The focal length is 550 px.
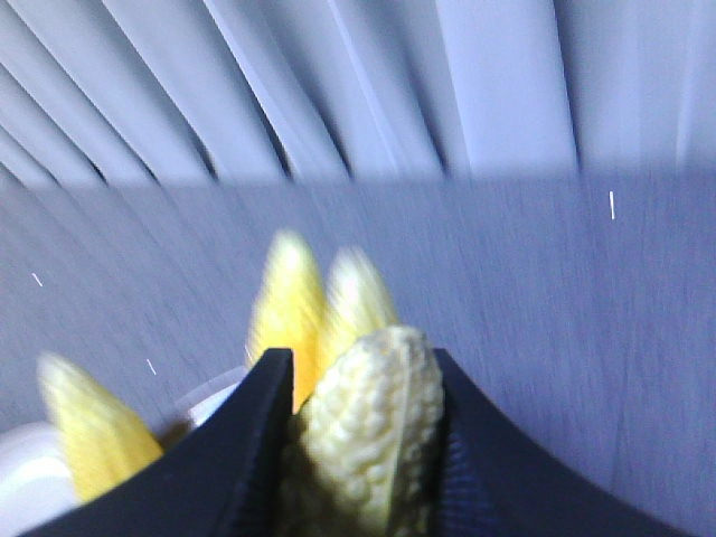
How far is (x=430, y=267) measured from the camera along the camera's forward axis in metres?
0.494

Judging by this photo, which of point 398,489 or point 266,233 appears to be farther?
point 266,233

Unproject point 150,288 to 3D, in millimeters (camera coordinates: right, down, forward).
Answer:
(-235, 41, 635)

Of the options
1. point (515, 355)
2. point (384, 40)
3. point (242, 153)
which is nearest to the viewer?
point (515, 355)

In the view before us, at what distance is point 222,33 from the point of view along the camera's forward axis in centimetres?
56.5

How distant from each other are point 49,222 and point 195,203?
0.284 metres

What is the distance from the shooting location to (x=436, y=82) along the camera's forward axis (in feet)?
1.705

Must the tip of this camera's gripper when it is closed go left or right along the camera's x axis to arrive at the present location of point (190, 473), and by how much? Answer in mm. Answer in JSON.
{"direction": "left", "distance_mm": 21}

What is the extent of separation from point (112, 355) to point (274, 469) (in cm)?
54.8

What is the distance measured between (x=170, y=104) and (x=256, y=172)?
0.449 ft

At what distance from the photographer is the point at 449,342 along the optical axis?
0.431m

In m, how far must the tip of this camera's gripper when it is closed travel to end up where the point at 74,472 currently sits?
0.195

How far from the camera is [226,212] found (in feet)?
2.234

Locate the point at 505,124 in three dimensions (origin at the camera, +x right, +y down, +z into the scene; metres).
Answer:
(0.137, -0.118, 0.516)

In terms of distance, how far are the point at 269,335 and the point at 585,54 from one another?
1.160 feet

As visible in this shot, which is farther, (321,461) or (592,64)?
(592,64)

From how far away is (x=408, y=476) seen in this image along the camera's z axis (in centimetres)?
9.6

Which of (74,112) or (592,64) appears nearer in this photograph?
(592,64)

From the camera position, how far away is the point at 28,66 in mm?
744

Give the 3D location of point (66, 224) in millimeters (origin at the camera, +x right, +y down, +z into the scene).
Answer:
(-426, -41, 821)

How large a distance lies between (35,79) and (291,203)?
16.78 inches

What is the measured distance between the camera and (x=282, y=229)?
619 millimetres

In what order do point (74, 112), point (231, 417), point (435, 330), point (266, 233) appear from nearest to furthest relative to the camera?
point (231, 417)
point (435, 330)
point (266, 233)
point (74, 112)

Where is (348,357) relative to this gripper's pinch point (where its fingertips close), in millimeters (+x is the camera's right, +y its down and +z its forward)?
(-2, -11, -19)

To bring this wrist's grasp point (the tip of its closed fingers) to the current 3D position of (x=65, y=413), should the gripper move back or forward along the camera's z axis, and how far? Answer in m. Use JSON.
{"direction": "forward", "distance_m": 0.130}

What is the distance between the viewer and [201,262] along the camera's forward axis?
632 mm

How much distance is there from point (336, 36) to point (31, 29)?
0.417 metres
